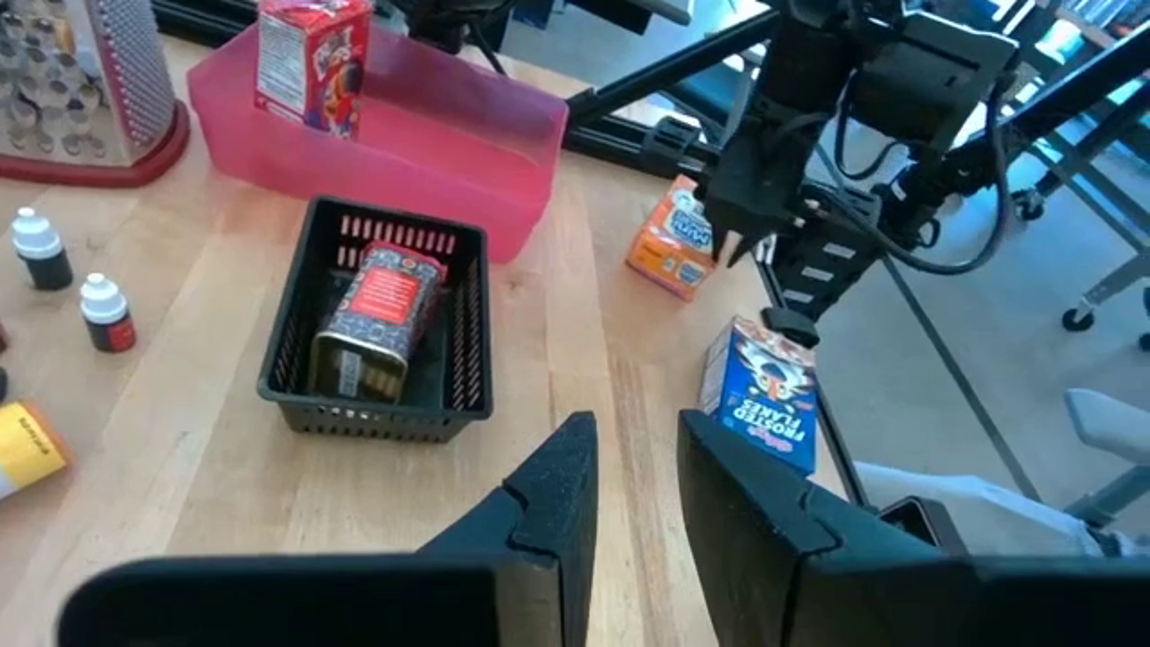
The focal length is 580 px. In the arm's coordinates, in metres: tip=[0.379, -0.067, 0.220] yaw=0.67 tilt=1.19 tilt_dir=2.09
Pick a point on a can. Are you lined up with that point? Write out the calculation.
Can: pixel (380, 306)
Going straight down, the gripper lands: below the image
Error right in the image ≈ -0.068 m
Error up in the image ≈ 0.164 m
Image right, in the arm's axes = (cos(yaw), sin(yaw)) = (cos(0.67), sin(0.67)) = (0.784, 0.621)
Image up, in the arm's axes = (-sin(yaw), cos(yaw)) = (-0.621, 0.784)
Move = error right × image right + error up × image up = -0.068 × (0.784, 0.621) + 0.164 × (-0.621, 0.784) = (-0.155, 0.086) m
Target = tip + move = (0.379, -0.067) + (-0.155, 0.086) = (0.224, 0.019) m
Length of the move = √((-0.155)² + 0.086²) = 0.177 m
Lined up (within 0.02 m)? 0.177 ≥ 0.02, so no
